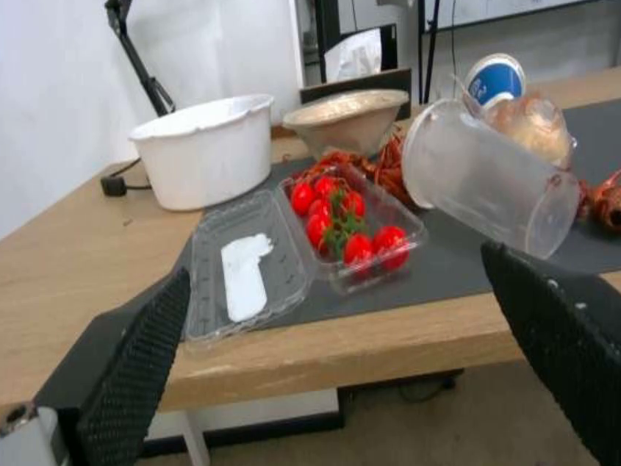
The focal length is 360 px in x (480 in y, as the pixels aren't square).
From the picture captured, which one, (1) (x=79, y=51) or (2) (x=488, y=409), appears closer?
(1) (x=79, y=51)

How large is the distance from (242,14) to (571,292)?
30.15 inches

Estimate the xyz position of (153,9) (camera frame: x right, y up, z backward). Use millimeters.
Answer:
(-333, 357, -755)

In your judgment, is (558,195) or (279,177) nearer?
(558,195)

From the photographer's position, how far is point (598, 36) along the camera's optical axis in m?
2.76

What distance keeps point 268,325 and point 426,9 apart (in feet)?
8.39

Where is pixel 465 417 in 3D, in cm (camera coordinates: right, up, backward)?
(47.1, -42.0, -107.5)

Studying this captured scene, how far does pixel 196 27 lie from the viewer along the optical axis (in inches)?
30.10

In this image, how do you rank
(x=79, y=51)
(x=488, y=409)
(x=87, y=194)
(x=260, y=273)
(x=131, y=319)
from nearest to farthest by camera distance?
1. (x=131, y=319)
2. (x=260, y=273)
3. (x=87, y=194)
4. (x=79, y=51)
5. (x=488, y=409)

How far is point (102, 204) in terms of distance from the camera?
1.963ft

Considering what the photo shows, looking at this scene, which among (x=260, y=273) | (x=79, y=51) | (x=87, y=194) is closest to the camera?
(x=260, y=273)

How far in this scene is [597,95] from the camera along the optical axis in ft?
2.04

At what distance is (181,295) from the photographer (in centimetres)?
11.1

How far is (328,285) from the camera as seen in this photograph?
300mm

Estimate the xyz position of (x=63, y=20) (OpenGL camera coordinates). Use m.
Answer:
(-0.536, 0.347, -0.763)

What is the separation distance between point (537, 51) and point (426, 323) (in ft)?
10.63

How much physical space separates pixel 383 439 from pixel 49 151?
106.9cm

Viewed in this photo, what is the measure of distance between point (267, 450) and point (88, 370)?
1123 millimetres

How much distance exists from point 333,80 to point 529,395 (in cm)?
94.5

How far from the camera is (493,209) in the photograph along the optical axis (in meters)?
0.28

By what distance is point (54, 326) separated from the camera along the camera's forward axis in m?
0.32

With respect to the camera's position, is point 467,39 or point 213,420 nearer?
point 213,420

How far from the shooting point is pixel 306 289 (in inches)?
10.36
